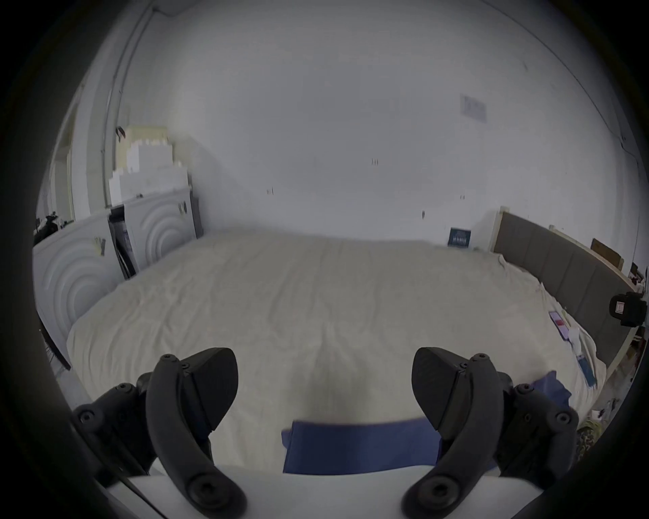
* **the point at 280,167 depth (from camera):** 108.2 cm
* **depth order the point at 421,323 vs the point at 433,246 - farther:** the point at 433,246
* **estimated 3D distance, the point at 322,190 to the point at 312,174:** 12.0 cm
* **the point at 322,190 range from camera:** 111.2 cm
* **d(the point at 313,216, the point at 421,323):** 90.5 cm
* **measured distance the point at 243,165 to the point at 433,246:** 132.9 cm
